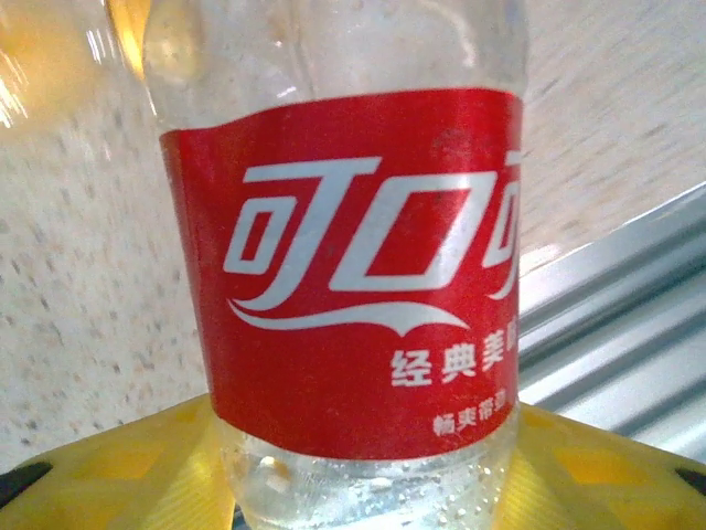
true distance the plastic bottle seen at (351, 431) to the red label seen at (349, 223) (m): 0.028
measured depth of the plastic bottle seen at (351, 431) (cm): 5.8
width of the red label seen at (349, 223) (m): 0.049
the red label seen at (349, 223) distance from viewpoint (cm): 5.2
